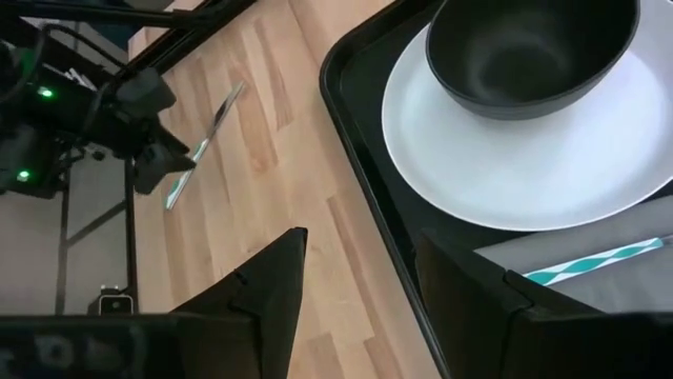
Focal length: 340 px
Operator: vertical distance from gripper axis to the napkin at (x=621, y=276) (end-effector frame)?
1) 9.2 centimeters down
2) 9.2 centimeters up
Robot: 1)
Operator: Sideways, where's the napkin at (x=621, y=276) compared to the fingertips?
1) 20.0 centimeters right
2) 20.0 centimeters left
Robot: 1)
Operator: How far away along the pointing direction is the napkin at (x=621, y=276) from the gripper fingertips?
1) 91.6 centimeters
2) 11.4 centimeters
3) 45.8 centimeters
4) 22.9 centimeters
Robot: 2)
